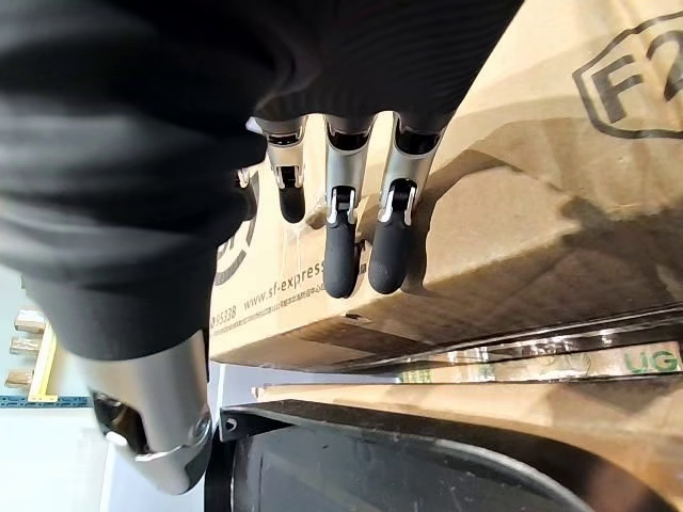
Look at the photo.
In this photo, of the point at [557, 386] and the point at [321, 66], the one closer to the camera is the point at [321, 66].
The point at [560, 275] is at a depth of 10.0 cm.
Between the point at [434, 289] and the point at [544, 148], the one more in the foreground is the point at [544, 148].
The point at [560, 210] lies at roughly 8.5 cm from the camera.
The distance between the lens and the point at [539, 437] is 7.7 cm.
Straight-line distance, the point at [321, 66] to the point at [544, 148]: 6.7 cm.
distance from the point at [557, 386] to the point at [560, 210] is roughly 6.0 cm
